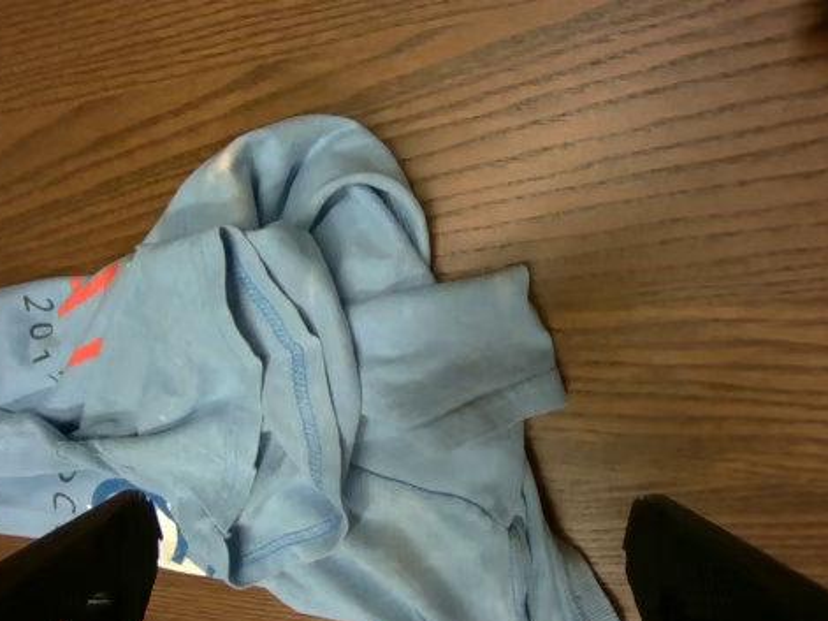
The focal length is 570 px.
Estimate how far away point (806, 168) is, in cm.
20.2
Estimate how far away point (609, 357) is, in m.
0.231
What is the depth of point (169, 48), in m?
0.266
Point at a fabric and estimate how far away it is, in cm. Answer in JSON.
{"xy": [257, 377], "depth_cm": 23.5}
